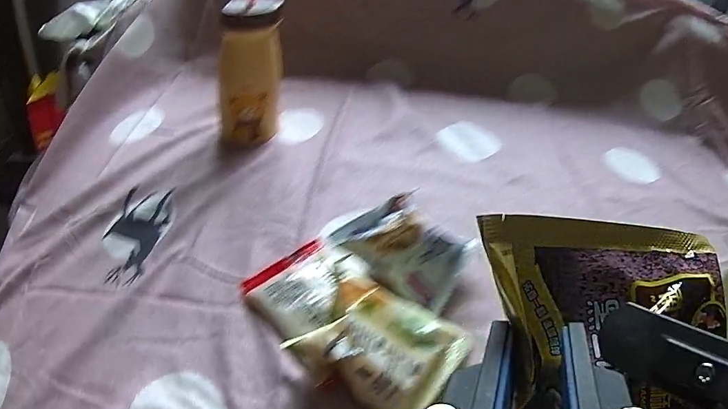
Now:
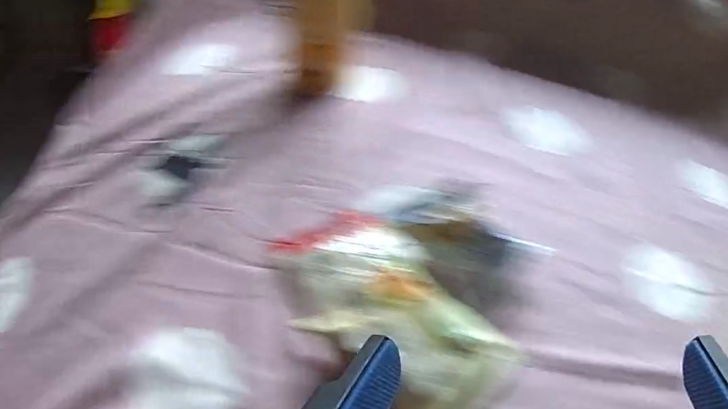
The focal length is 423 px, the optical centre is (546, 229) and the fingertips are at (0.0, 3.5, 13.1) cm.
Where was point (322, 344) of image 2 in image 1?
[304, 364]
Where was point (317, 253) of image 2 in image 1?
[280, 282]
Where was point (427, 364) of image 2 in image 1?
[402, 360]
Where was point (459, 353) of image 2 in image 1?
[425, 347]
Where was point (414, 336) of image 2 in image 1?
[387, 338]
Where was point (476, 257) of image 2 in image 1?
[424, 259]
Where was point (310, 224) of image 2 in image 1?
[265, 259]
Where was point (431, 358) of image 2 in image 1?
[404, 354]
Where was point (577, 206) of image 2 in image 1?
[510, 203]
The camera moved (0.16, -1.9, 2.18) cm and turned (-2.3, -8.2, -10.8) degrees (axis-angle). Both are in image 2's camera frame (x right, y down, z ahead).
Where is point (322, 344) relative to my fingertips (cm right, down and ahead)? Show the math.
Match in image 1: (304, 364)
Lens distortion: noticeable, but triangulation still works here
With the camera's turn undone = (304, 364) rotated by (2.3, 8.2, 10.8) degrees = (363, 299)
Shift in y = 299 - 344 = -45 px
Pixels from centre = 299 - 229 = 70 px
Depth = (focal length * move down - pixels from centre * move ahead) / shift = (423 * (-1.9) - 70 * 2.18) / (-45) = (-803.7 - 152.6) / (-45) = -956.3 / (-45) = 21.3 cm
Right of the camera: about -12.9 cm
Down from the camera: about 6.6 cm
Offset = (right, down, depth) - fingertips = (-12.9, 6.6, 21.3) - (0.0, 3.5, 13.1) = (-12.9, 3.1, 8.2) cm
Between the fingers? no
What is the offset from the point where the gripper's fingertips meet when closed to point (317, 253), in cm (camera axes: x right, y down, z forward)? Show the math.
Match in image 1: (280, 282)
Lens distortion: too large to triangulate
Estimated depth: about 23.4 cm
Right of the camera: about -14.2 cm
Down from the camera: about 1.4 cm
Offset = (right, down, depth) - fingertips = (-14.2, 1.4, 23.4) - (0.0, 3.5, 13.1) = (-14.2, -2.1, 10.3) cm
Between the fingers? no
